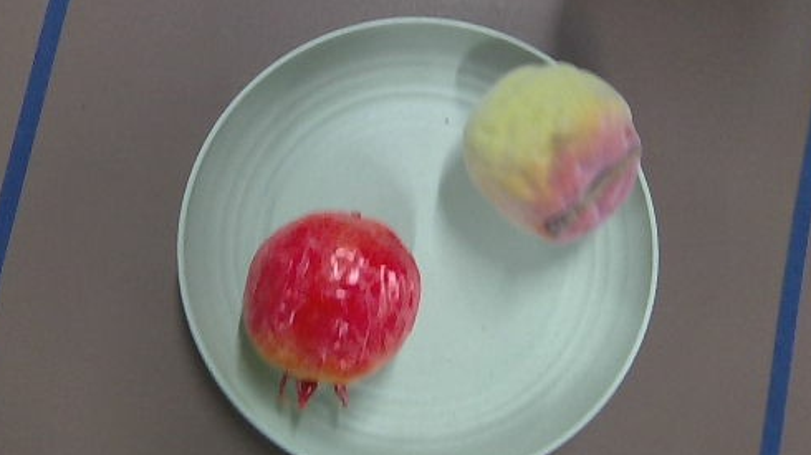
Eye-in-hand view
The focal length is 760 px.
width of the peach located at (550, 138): 81 millimetres
